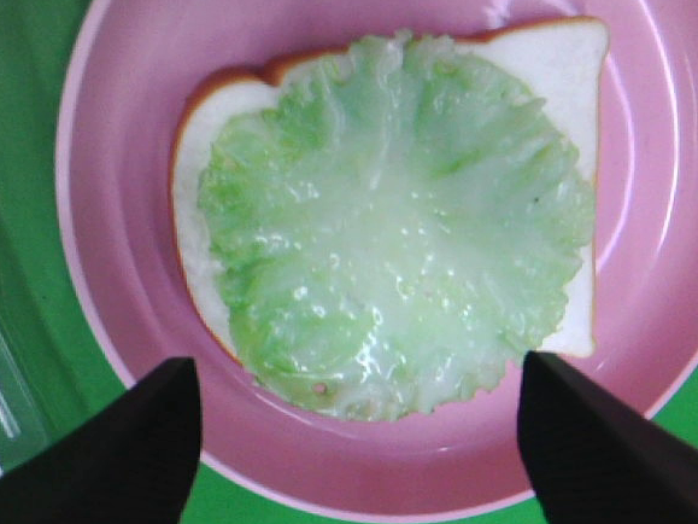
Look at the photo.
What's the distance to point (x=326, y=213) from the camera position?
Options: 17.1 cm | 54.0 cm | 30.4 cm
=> 17.1 cm
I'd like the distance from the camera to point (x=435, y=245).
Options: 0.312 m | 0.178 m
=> 0.178 m
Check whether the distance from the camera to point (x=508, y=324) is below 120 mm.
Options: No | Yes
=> No
